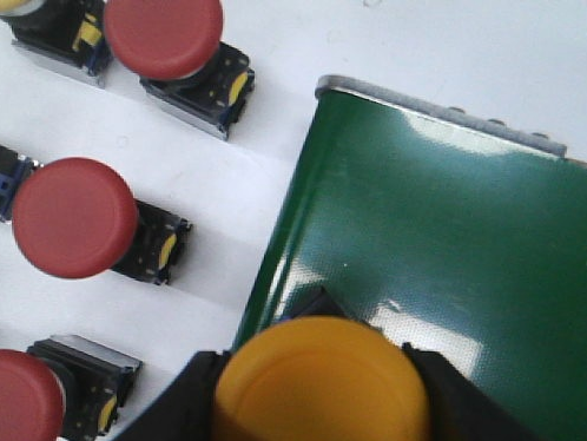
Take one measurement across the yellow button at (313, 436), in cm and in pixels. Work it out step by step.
True span: about 3.8 cm
Endpoints: (212, 436), (428, 436)
Span in the image = 428 - 212 = 216 px
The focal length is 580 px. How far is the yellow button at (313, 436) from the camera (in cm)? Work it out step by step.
Distance from the camera = focal length * true span / span in the image = 580 * 3.8 / 216 = 10.2 cm
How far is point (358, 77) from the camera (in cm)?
25.7
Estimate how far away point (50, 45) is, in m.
0.225
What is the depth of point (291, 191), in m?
0.187
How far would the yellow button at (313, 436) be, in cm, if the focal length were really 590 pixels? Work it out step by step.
Distance from the camera = focal length * true span / span in the image = 590 * 3.8 / 216 = 10.4 cm
